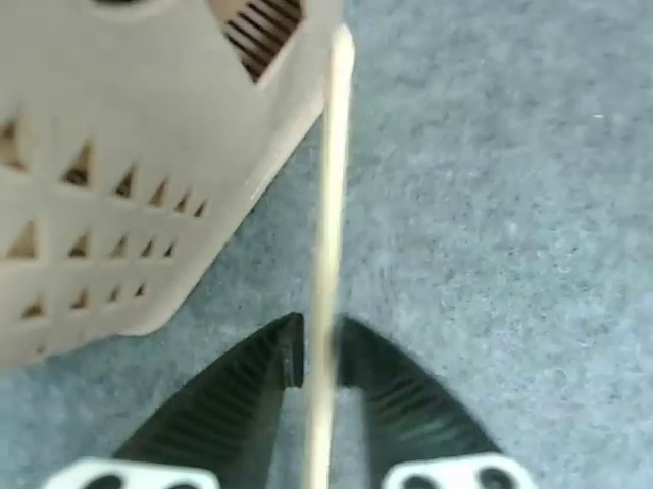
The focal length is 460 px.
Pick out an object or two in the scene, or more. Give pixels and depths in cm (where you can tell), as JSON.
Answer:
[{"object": "basket", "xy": [122, 204]}, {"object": "wooden chopstick", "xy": [332, 184], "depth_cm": 13.1}]

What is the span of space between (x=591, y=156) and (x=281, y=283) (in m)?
0.136

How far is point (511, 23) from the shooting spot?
7.83 inches

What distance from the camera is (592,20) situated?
19.5cm

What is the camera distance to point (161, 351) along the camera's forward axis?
19.2cm

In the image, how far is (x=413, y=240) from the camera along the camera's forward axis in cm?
18.7

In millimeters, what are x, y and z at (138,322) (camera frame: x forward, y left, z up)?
(174, 76, -29)

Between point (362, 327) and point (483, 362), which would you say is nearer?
point (362, 327)

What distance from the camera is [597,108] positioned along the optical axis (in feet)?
0.620

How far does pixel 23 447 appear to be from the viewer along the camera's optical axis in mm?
191

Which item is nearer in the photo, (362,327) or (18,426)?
(362,327)

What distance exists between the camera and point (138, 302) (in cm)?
16.0

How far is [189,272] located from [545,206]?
0.476 feet

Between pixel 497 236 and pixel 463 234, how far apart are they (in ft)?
0.043

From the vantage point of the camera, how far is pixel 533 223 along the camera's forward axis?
7.22 inches

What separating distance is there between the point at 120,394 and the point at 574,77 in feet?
0.753

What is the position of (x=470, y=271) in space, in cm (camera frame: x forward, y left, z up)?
(18.3, -5.2, -1.1)

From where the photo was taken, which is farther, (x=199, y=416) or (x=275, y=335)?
(x=275, y=335)
